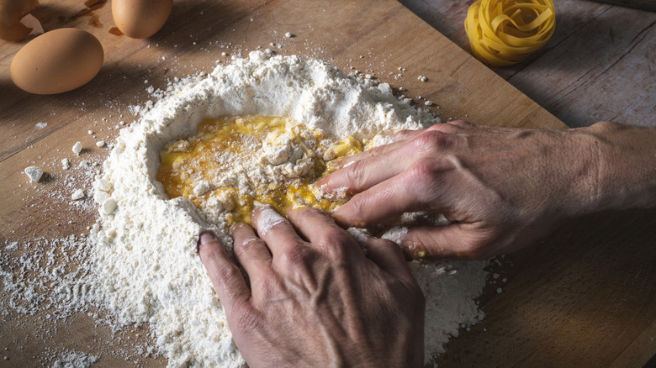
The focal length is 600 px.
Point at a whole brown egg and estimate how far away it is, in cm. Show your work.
Location: (57, 61)
Edge pixels: (11, 76), (102, 48)
Apparent size = sqrt((102 - 11)**2 + (76 - 48)**2) = 95 px
Real size ~ 5.7 cm
Depth = focal length * real size / apparent size = 600 * 5.7 / 95 = 36.0 cm
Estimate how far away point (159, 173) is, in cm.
33.8
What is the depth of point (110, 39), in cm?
40.3
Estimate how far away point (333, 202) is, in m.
0.324
